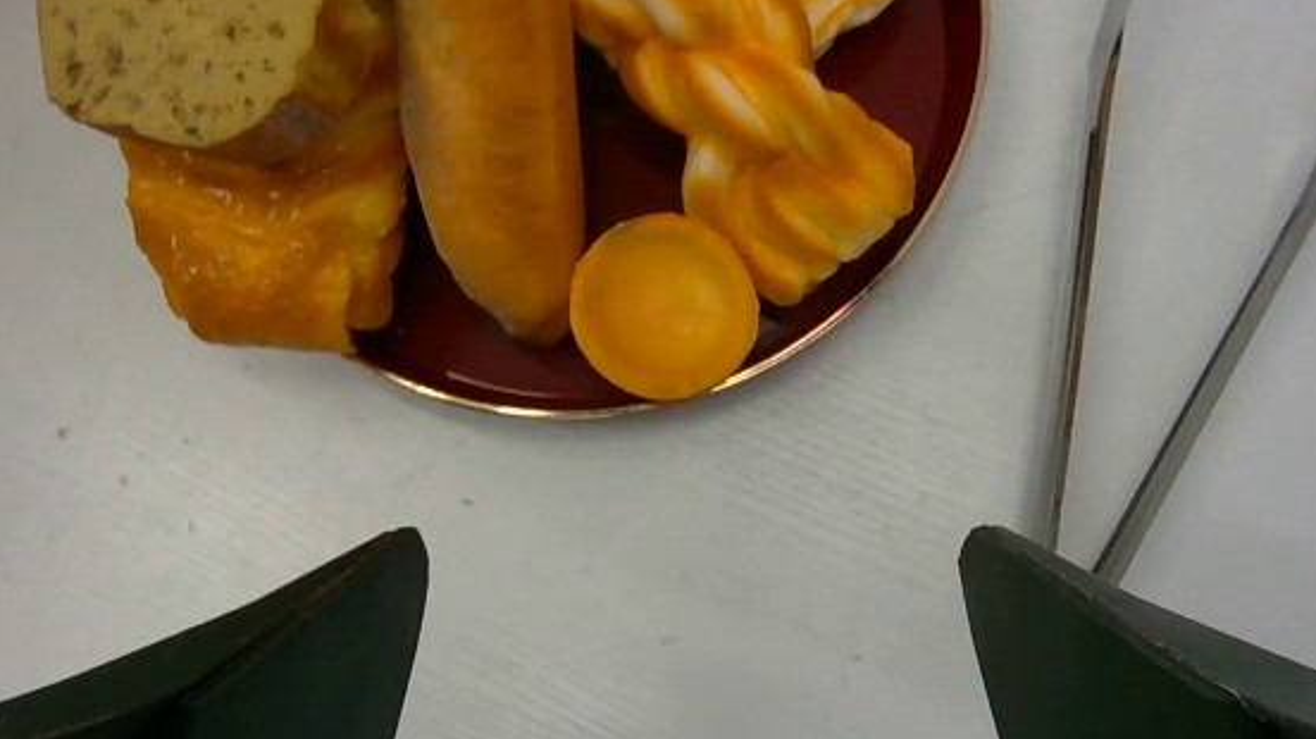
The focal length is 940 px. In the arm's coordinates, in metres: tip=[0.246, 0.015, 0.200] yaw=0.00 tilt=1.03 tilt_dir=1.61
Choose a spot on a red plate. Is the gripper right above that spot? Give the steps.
Red plate: at (914, 63)
Where the gripper would land: (731, 541)
Offset right in the picture ≈ 0.071 m
Offset up in the picture ≈ 0.180 m
Picture right, in the arm's axes = (cos(yaw), sin(yaw)) = (cos(0.00), sin(0.00)) = (1.000, 0.000)
Picture up, in the arm's axes = (-sin(yaw), cos(yaw)) = (0.000, 1.000)
Move = offset right × picture right + offset up × picture up = 0.071 × (1.000, 0.000) + 0.180 × (0.000, 1.000) = (0.071, 0.180) m
Target = tip + move = (0.246, 0.015) + (0.071, 0.180) = (0.317, 0.195) m
Distance to move = √(0.071² + 0.180²) = 0.193 m
Lined up (within 0.02 m)? 0.193 ≥ 0.02, so no
